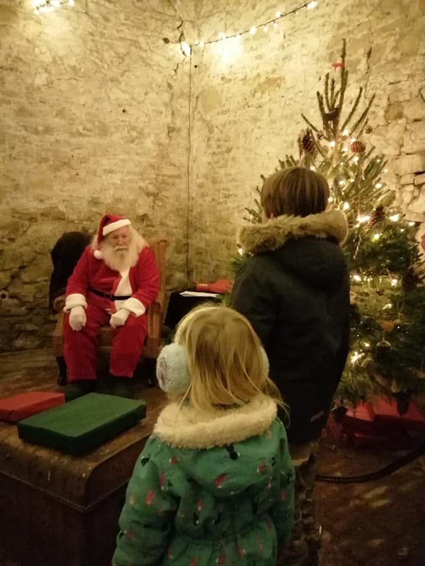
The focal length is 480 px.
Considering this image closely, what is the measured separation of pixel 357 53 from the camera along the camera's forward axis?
427 centimetres

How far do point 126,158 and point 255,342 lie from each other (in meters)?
4.61

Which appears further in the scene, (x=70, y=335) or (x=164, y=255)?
(x=164, y=255)

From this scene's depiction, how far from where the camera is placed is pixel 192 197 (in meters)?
5.98

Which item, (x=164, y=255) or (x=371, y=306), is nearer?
(x=371, y=306)

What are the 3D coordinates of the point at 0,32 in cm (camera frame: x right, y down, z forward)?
(-199, -236, 446)

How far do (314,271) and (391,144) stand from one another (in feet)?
9.76

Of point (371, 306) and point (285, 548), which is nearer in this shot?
point (285, 548)

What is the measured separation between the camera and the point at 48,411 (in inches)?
85.9

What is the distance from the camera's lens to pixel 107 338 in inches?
143

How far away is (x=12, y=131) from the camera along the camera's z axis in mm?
4664

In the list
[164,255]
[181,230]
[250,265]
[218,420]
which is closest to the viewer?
[218,420]

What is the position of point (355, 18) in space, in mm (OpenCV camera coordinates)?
(1285, -2377, 4270)

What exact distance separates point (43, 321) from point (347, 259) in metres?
3.45

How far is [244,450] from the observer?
118 cm

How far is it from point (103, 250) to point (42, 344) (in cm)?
185

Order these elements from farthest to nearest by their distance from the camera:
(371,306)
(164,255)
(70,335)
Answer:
(164,255) → (70,335) → (371,306)

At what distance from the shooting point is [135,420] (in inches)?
88.0

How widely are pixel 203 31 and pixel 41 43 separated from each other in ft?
6.31

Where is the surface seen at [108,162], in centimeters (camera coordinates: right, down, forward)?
(-116, -135, 532)

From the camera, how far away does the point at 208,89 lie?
18.5ft

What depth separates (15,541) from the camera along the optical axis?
2.07 metres

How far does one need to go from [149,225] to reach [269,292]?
436cm
